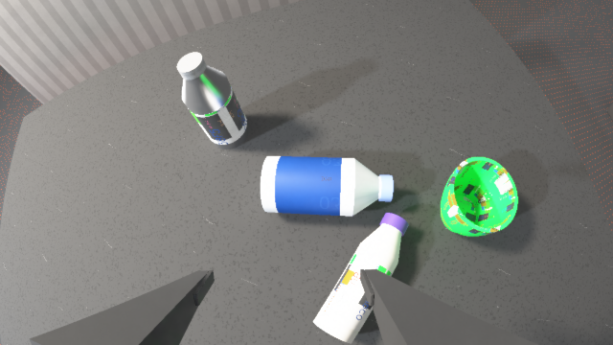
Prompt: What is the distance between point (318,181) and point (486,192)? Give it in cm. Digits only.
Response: 20.6

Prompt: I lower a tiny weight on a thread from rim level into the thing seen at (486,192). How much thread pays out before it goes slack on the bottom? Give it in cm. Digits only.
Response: 7.3

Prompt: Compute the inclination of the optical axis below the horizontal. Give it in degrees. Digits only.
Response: 66

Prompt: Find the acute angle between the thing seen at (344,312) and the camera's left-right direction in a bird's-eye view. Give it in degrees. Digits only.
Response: 58

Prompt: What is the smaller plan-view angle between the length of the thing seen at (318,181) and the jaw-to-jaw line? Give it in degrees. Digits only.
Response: 6

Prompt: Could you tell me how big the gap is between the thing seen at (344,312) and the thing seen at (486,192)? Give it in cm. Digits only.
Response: 4.2

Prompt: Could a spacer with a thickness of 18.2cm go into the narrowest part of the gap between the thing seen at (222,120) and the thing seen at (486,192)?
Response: yes

